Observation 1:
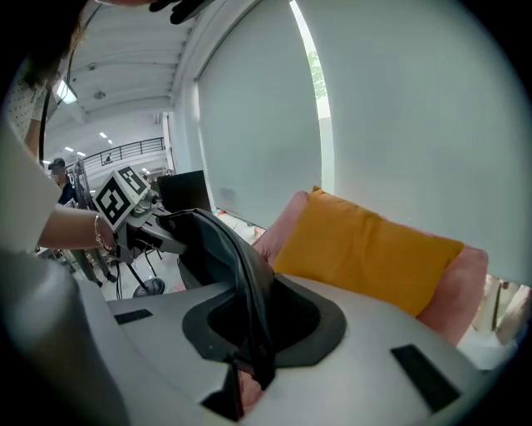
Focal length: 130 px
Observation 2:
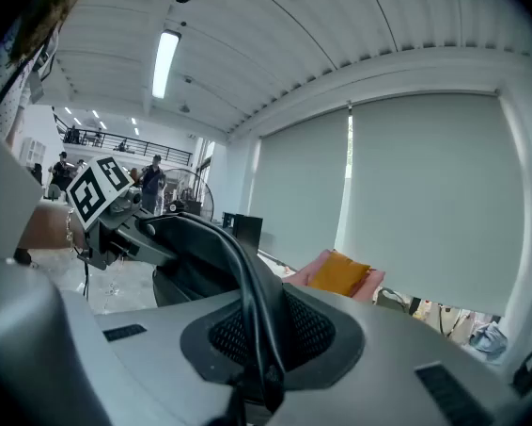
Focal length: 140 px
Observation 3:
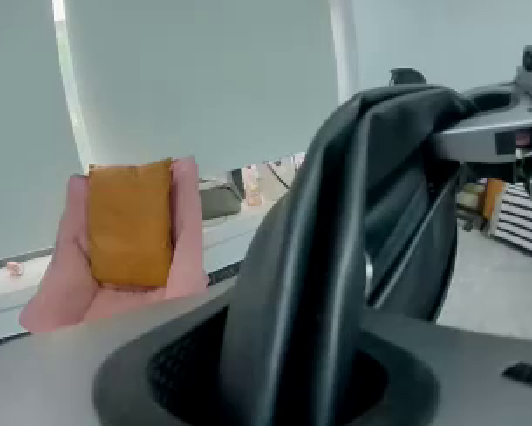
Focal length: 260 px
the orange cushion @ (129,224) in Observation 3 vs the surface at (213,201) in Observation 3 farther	The surface at (213,201) in Observation 3.
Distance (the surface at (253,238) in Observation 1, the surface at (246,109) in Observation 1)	111 cm.
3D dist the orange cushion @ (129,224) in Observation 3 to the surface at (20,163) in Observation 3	80 cm.
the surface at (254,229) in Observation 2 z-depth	189 cm.
